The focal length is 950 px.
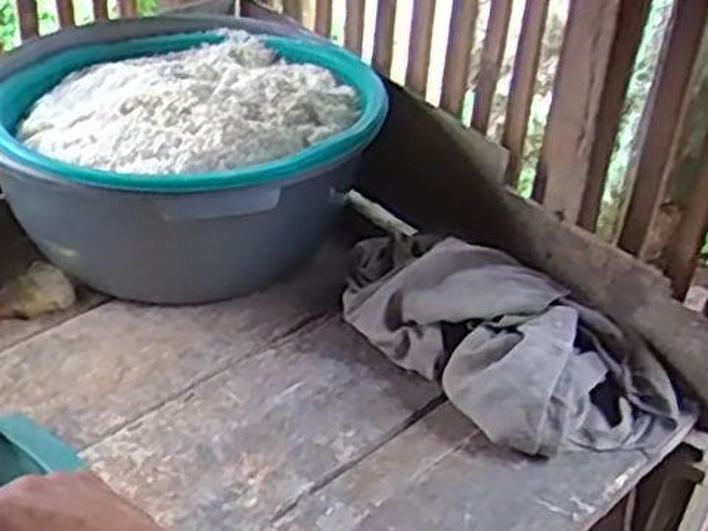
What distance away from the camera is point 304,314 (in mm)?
961

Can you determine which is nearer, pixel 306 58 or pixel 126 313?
pixel 126 313

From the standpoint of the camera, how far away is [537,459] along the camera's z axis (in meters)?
0.80

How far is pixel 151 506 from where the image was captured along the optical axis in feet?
2.50

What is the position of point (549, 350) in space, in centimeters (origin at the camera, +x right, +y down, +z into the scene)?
(16.3, 7.1, 79.7)

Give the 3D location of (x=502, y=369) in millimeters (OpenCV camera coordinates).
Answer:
(123, 86, 792)

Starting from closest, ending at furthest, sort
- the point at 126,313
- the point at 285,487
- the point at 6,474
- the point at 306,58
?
1. the point at 6,474
2. the point at 285,487
3. the point at 126,313
4. the point at 306,58

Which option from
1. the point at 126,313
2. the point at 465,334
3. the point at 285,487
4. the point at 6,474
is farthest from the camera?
the point at 126,313

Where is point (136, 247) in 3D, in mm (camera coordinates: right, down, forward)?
(-205, -17, 889)

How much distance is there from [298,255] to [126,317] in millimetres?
194

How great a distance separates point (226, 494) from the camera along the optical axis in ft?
2.53

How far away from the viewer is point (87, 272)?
0.95 m

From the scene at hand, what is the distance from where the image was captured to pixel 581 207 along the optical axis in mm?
865

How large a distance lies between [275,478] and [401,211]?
403 millimetres

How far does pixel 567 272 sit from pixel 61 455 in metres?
0.54

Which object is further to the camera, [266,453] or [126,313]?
[126,313]

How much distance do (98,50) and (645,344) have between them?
69.2 centimetres

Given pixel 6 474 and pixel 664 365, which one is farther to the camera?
pixel 664 365

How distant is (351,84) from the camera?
3.350 feet

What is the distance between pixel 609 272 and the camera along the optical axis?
86.8 centimetres

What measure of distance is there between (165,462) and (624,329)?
1.379 ft

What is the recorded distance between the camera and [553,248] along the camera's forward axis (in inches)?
36.29

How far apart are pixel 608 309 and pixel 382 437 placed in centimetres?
24.0
